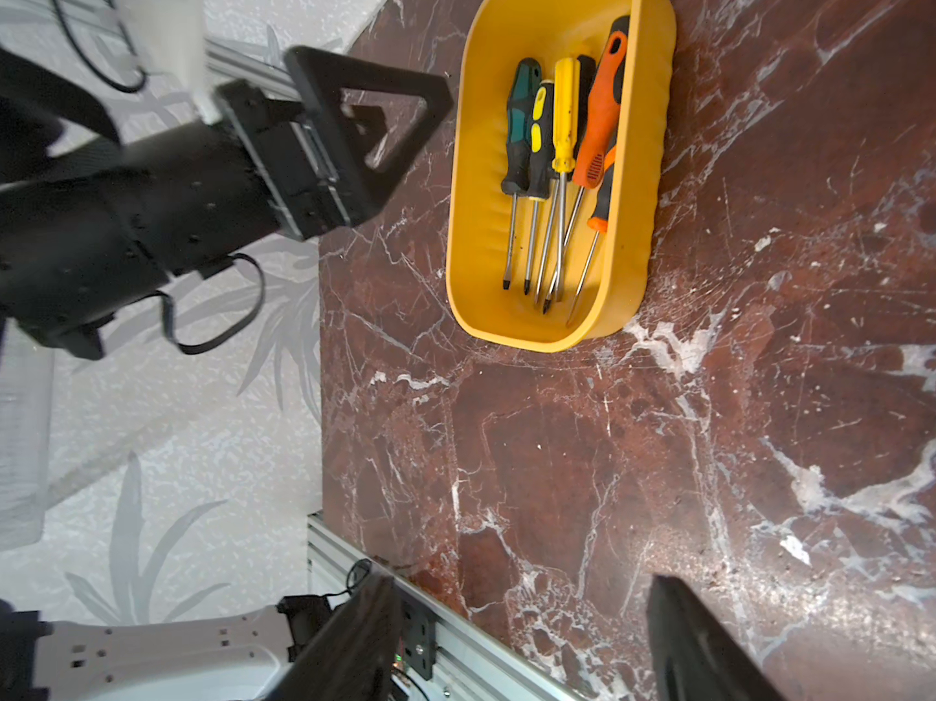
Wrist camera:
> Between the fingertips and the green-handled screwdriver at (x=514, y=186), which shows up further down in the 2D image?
The fingertips
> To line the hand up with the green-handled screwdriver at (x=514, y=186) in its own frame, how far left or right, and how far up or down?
Left by 0.6 centimeters; up by 3.5 centimeters
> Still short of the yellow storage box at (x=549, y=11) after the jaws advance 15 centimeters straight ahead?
Yep
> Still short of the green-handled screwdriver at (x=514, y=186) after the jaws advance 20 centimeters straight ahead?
Yep
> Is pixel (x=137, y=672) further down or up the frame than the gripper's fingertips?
Down
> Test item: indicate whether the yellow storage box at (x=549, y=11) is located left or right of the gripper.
Right
